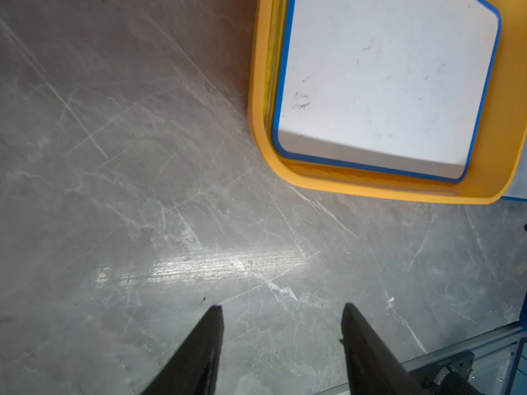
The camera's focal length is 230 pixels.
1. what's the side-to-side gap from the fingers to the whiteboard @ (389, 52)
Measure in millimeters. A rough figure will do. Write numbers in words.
one hundred nine millimetres right
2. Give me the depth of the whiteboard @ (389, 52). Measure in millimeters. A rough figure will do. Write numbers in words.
two hundred thirty-six millimetres
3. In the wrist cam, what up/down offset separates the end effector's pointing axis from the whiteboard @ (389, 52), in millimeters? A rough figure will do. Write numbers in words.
ninety-seven millimetres up
